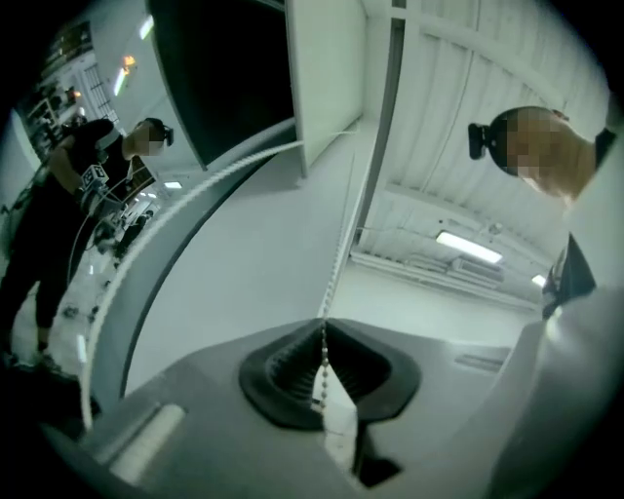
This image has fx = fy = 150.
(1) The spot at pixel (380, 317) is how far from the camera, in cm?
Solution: 219.0 centimeters or so.
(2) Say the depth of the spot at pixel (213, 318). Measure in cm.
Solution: That's 20.8 centimeters.
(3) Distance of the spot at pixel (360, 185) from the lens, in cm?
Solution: Roughly 37.9 centimeters from the viewpoint.
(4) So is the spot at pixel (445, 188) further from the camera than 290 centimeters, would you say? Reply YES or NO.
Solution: NO
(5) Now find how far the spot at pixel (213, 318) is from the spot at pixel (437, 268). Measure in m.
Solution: Just about 3.019 meters.
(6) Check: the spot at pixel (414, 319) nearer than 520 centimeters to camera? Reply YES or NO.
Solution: YES
